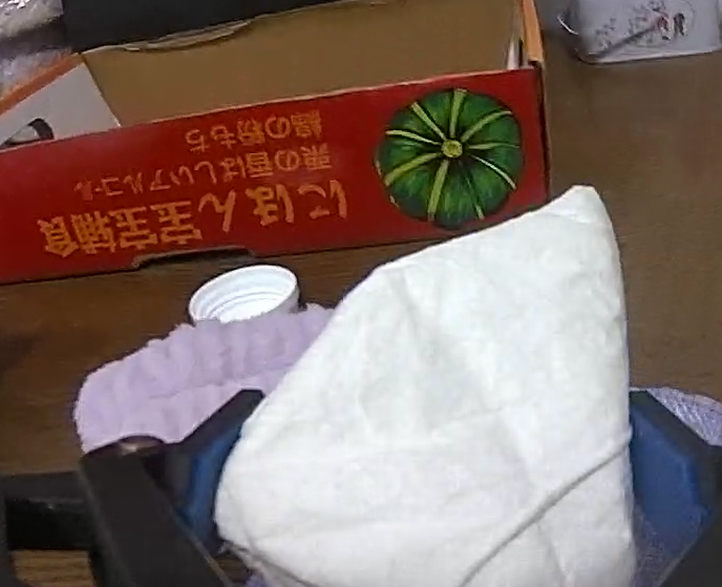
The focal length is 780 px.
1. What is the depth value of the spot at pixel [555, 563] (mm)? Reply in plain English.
From where the picture was taken, the spot at pixel [555, 563] is about 104 millimetres away.
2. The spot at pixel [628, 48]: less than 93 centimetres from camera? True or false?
True.
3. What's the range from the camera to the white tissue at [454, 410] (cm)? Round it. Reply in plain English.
Seen from the camera, the white tissue at [454, 410] lies at a depth of 12 centimetres.
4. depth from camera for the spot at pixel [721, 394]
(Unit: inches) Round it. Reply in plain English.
The spot at pixel [721, 394] lies at roughly 8 inches from the camera.
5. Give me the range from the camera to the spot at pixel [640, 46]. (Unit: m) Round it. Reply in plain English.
From the lens, the spot at pixel [640, 46] is about 0.50 metres away.
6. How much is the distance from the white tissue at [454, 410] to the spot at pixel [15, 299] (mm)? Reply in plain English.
The real-world distance between the white tissue at [454, 410] and the spot at pixel [15, 299] is approximately 307 millimetres.
